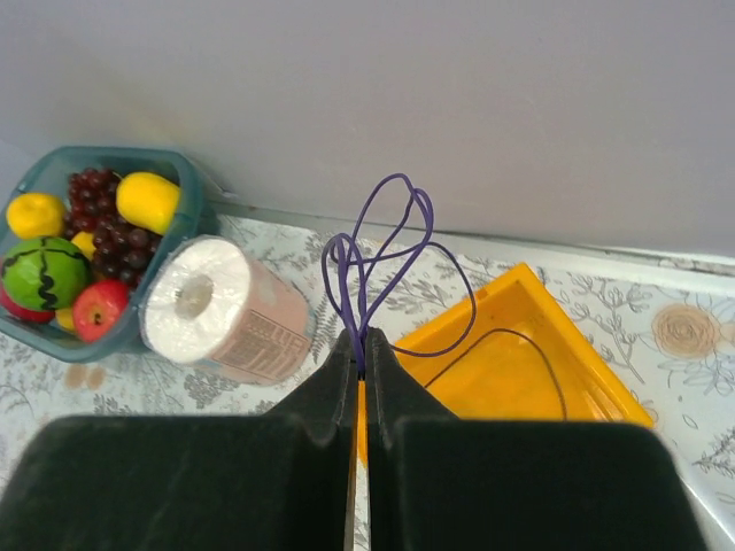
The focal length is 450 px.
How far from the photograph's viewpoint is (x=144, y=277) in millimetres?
441

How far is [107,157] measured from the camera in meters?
0.57

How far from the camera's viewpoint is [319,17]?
253 mm

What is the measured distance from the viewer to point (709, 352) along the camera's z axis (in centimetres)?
30.2

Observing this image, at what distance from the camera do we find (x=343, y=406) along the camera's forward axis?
0.273 feet

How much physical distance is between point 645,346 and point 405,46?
260 mm

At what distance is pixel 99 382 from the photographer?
534 millimetres

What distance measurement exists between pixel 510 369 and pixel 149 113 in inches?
16.20

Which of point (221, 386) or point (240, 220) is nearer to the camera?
point (221, 386)

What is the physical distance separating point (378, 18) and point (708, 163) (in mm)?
199

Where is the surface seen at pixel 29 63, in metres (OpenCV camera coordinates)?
(-0.330, -0.211, 0.435)

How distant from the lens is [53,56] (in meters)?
0.41

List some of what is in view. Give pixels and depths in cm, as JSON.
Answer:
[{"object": "yellow bin", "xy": [518, 367], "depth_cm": 34.5}]

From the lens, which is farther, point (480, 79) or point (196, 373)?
point (196, 373)

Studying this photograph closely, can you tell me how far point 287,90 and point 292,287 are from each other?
0.18 m

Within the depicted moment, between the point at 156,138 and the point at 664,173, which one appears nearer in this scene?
the point at 664,173

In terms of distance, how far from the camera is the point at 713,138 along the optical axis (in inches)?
9.16

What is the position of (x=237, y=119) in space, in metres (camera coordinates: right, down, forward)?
(-0.114, -0.140, 0.393)
